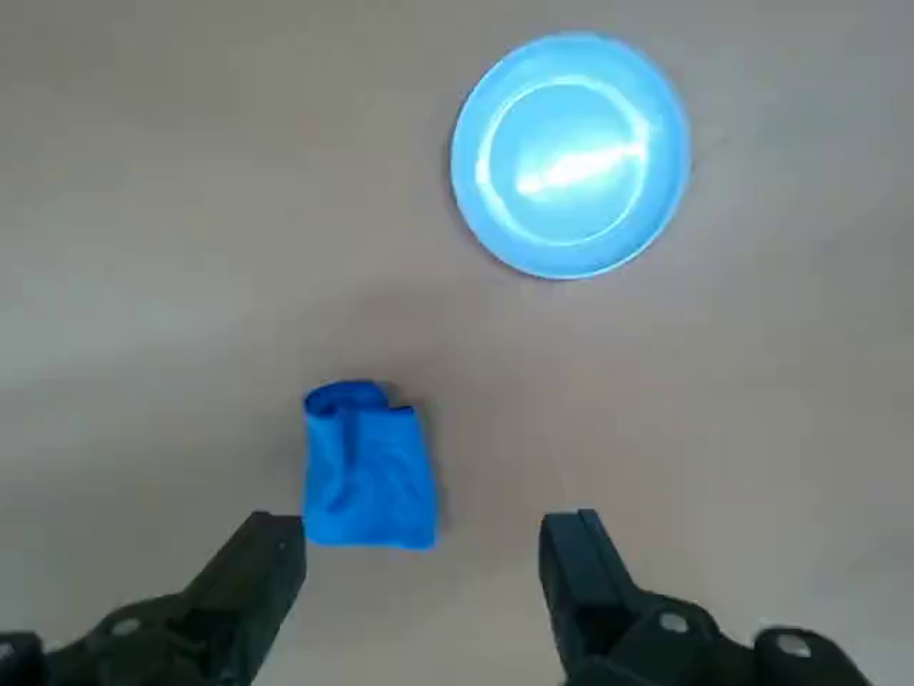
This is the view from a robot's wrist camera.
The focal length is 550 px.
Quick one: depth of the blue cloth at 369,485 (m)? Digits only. 0.521
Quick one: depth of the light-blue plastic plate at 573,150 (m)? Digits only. 0.480
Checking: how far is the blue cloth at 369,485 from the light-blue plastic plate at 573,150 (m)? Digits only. 0.355
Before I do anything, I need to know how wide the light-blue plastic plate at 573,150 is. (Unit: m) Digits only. 0.200
